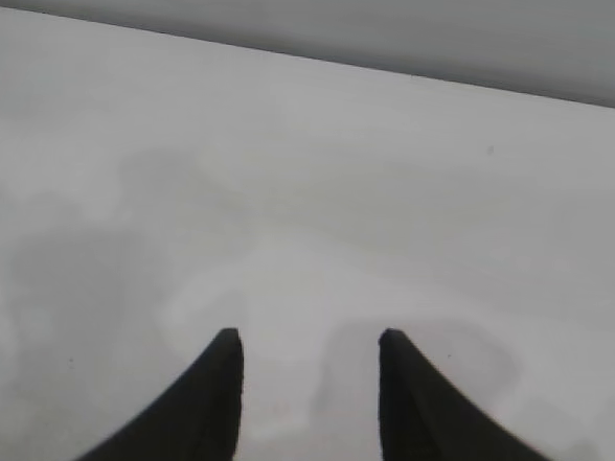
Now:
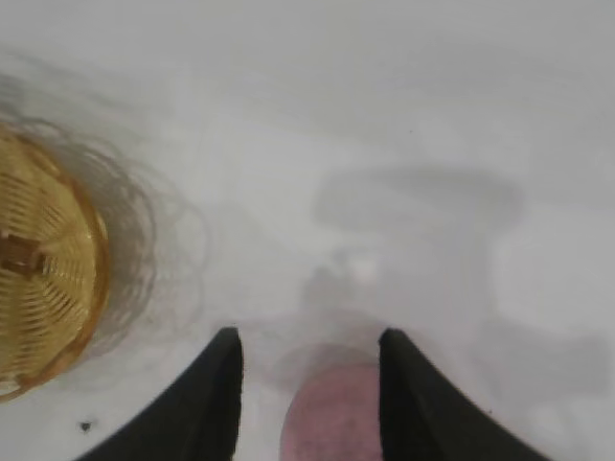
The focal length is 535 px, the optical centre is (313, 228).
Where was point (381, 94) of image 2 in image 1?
[415, 319]
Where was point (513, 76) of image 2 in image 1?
[535, 307]
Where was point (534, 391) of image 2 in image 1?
out of view
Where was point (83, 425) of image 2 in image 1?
out of view
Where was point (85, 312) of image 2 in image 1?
out of view
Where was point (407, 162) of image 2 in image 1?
hidden
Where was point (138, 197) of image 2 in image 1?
hidden
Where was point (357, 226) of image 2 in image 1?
hidden
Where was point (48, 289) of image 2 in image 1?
out of view
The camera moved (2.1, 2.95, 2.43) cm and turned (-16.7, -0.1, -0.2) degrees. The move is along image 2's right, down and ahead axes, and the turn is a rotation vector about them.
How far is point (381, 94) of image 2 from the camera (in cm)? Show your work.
In image 1: (415, 319)
Lens distortion: small
With the camera's turn undone = (415, 319) rotated by (16.7, 0.1, 0.2) degrees = (415, 162)
Shift in y = 162 - 94 = 68 px
Pixels from centre = 162 - 228 = -66 px
Depth = (focal length * move down - pixels from centre * move ahead) / shift = (535 * 2.95 - (-66) * 2.43) / 68 = (1578.25 - (-160.38)) / 68 = 1738.63 / 68 = 25.6 cm
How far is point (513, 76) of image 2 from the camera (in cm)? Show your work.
In image 1: (535, 307)
Lens distortion: small
With the camera's turn undone = (535, 307) rotated by (16.7, 0.1, 0.2) degrees = (536, 151)
Shift in y = 151 - 76 = 75 px
Pixels from centre = 151 - 228 = -77 px
Depth = (focal length * move down - pixels from centre * move ahead) / shift = (535 * 2.95 - (-77) * 2.43) / 75 = (1578.25 - (-187.11)) / 75 = 1765.36 / 75 = 23.5 cm
